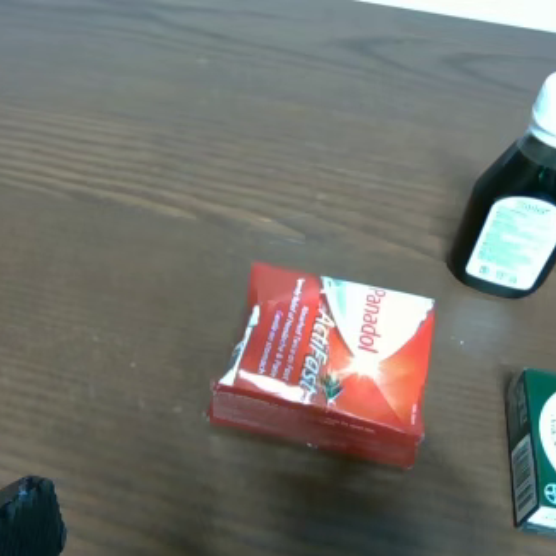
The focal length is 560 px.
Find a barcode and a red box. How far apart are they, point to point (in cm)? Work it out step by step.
Barcode: at (522, 451), depth ~ 22.4 cm
Red box: at (323, 384), depth ~ 21.7 cm
Gap in the image plane ~ 8.6 cm
Depth gap = 22.4 - 21.7 = 0.7 cm
Total distance = sqrt(gap in the image plane**2 + depth gap**2) = sqrt(8.6**2 + 0.7**2) = 8.6 cm
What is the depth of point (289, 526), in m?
0.211
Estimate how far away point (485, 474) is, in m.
0.232
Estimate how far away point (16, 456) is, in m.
0.219
